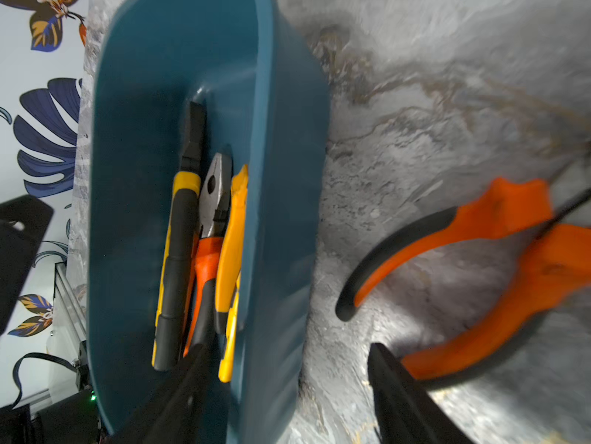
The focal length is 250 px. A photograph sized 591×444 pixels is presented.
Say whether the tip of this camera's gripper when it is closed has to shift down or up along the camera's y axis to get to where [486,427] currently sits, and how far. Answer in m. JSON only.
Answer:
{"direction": "down", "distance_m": 0.026}

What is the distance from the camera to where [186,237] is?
0.175 meters

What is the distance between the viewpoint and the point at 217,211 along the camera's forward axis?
0.552 ft

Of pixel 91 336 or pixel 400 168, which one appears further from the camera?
pixel 91 336

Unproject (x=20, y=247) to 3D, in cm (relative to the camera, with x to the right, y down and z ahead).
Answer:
(-11.6, 1.0, 10.2)

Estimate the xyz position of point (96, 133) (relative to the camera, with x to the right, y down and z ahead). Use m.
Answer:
(-0.136, -0.056, 0.165)

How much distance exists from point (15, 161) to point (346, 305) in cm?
57.8

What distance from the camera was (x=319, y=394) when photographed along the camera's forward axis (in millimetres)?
145

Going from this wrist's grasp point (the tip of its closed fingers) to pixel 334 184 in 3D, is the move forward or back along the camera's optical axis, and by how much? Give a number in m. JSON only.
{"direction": "forward", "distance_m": 0.039}

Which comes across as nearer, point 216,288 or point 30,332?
point 216,288

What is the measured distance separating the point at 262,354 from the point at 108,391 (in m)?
0.159

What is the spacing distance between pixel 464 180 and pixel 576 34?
0.052m

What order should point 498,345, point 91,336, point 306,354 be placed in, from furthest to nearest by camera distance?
point 91,336 > point 306,354 > point 498,345

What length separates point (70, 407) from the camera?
1.016 feet

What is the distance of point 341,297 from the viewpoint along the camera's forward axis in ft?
0.399

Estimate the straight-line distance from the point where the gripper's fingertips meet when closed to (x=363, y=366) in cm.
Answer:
5.3

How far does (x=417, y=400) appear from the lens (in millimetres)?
68

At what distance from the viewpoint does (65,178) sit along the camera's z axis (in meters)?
0.450

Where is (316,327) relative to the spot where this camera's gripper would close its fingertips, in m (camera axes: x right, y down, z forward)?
(0.013, 0.008, 0.048)

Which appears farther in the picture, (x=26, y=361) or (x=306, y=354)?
(x=26, y=361)

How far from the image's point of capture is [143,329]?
20.2cm

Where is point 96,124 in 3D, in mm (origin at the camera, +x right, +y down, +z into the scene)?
(-135, -62, 164)

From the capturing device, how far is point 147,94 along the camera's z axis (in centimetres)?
17.9

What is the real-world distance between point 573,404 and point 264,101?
0.139 m

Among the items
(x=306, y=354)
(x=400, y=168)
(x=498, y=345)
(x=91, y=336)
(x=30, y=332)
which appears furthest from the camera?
(x=30, y=332)

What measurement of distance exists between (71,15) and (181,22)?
1.423 feet
